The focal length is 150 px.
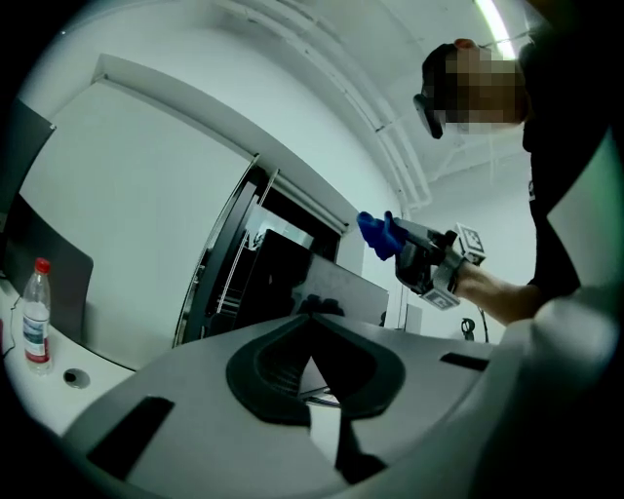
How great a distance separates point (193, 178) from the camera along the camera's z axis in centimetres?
49.0

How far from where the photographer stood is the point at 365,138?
1.433 meters

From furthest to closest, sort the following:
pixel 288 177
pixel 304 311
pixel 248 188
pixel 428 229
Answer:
pixel 288 177, pixel 248 188, pixel 304 311, pixel 428 229

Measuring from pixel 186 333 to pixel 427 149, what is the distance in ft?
10.618

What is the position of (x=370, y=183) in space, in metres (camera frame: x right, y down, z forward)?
(0.566, -0.594, 1.291)

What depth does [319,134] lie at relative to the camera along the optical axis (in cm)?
87.6

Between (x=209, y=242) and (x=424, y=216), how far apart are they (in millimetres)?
2673

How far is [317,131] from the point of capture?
0.870m

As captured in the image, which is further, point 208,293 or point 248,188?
point 248,188

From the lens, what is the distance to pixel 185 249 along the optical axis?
1.503ft

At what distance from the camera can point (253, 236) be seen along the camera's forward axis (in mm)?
737

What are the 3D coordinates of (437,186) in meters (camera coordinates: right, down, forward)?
(2.154, -1.007, 1.948)

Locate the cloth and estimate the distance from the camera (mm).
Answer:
[375, 234], 257 mm

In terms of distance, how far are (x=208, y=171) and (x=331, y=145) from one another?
2.780ft

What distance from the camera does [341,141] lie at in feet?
3.538

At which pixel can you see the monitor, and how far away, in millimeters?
(292, 273), 297 millimeters

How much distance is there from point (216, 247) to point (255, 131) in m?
0.582

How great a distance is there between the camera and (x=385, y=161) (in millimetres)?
1598

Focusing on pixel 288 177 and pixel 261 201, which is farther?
pixel 288 177
